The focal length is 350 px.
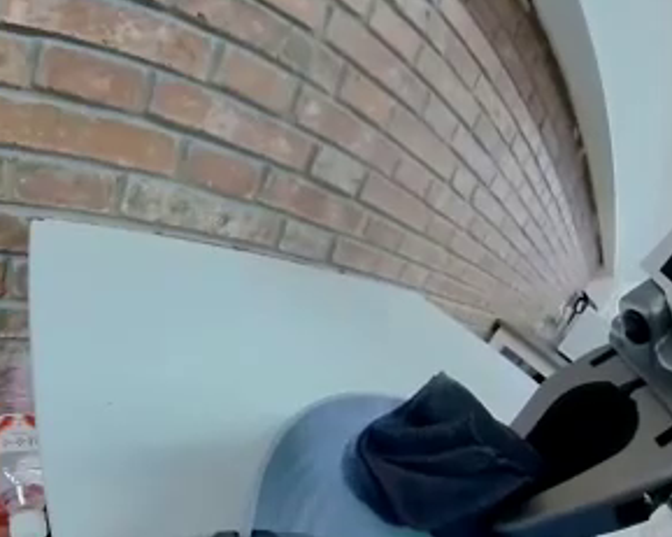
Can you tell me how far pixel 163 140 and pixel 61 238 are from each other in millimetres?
164

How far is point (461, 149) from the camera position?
776mm

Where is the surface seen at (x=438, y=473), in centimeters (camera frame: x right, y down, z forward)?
(5.5, 9.5, 15.4)

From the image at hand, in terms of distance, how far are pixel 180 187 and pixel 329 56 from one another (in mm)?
271

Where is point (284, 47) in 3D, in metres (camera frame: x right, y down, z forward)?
(-0.051, -0.283, 0.434)

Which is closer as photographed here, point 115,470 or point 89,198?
point 115,470

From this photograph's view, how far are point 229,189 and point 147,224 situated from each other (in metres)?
0.118

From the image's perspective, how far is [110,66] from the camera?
309mm

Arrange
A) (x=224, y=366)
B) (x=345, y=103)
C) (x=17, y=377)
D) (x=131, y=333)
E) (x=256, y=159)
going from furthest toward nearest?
(x=345, y=103), (x=256, y=159), (x=17, y=377), (x=224, y=366), (x=131, y=333)

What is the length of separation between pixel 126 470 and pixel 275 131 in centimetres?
45.2

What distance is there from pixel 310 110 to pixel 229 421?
0.445 meters

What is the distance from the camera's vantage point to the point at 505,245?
116.6cm

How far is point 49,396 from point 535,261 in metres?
1.656

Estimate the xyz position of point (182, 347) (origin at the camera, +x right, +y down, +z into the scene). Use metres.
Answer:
(-0.105, 0.052, 0.222)

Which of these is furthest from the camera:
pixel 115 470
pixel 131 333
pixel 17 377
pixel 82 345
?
pixel 17 377

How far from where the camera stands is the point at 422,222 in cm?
79.4

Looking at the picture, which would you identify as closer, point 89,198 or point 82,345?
point 82,345

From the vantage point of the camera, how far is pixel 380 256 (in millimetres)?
751

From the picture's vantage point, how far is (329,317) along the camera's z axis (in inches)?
16.96

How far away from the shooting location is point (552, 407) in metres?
0.183

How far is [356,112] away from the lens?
555 millimetres

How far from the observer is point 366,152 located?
0.602 metres
